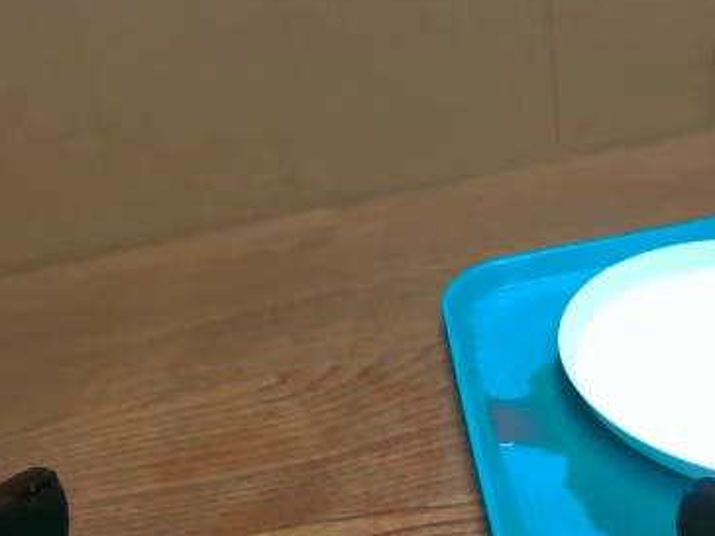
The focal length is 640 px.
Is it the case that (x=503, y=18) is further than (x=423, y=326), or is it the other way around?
(x=503, y=18)

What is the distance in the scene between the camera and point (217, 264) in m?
0.568

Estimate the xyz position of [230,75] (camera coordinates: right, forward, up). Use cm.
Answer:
(-11.2, 57.1, 17.0)

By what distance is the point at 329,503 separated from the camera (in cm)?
30.9

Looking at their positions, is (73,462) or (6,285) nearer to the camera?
(73,462)

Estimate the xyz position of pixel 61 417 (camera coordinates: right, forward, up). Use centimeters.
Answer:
(-19.3, 42.1, -9.8)

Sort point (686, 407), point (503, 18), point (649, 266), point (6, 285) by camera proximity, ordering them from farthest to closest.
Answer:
1. point (6, 285)
2. point (503, 18)
3. point (649, 266)
4. point (686, 407)

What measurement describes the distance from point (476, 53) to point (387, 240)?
0.613 ft

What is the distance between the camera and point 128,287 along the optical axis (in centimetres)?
56.9

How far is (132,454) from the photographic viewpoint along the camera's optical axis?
1.223ft

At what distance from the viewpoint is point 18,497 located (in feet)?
0.275

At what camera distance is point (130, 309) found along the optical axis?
1.741 feet

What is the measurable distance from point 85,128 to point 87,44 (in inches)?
2.99

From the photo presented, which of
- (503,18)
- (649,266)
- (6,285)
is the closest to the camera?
(649,266)

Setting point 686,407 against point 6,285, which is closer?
point 686,407

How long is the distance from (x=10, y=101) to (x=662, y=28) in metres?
0.584

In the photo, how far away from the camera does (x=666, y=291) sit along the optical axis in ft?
1.214

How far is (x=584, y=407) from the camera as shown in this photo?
0.318 m

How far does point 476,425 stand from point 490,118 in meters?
0.355

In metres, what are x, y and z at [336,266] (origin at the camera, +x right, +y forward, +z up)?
(-0.016, 0.514, 0.001)

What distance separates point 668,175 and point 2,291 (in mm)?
614

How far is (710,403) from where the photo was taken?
0.296 m
